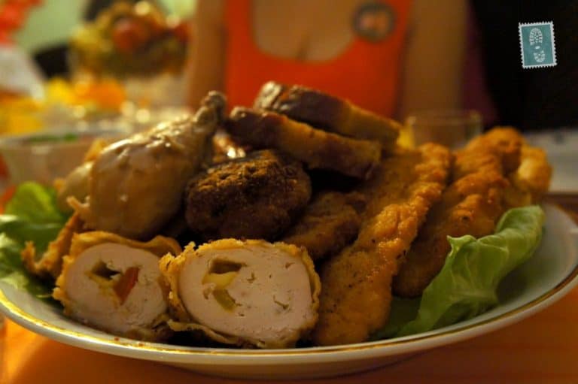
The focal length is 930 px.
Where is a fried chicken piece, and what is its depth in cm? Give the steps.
Pixel: (378, 246)
Edge pixels: (329, 343), (431, 143)
Span in pixels = √((431 - 329)² + (343 - 143)²) = 225 px
Real span ≈ 10.7 cm
Depth = focal length × real span / span in pixels = 930 × 10.7 / 225 = 44.2 cm
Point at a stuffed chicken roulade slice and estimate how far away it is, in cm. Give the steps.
Pixel: (243, 291)
Edge pixels: (166, 281), (318, 300)
Span in pixels = √((318 - 166)² + (300 - 281)²) = 153 px
Real span ≈ 6.8 cm
Depth = focal length × real span / span in pixels = 930 × 6.8 / 153 = 41.3 cm
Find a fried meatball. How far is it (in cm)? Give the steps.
Pixel: (247, 197)
Edge pixels: (185, 213), (310, 182)
Span in pixels = √((310 - 185)² + (213 - 182)²) = 129 px
Real span ≈ 6.3 cm
Depth = focal length × real span / span in pixels = 930 × 6.3 / 129 = 45.4 cm
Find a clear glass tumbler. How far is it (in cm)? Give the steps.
Pixel: (444, 126)
Edge pixels: (406, 127), (482, 126)
Span in pixels = √((482 - 406)² + (127 - 126)²) = 76 px
Real span ≈ 6.0 cm
Depth = focal length × real span / span in pixels = 930 × 6.0 / 76 = 73.4 cm
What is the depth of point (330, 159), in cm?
49.5
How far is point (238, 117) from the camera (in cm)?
50.6
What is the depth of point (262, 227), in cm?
44.7
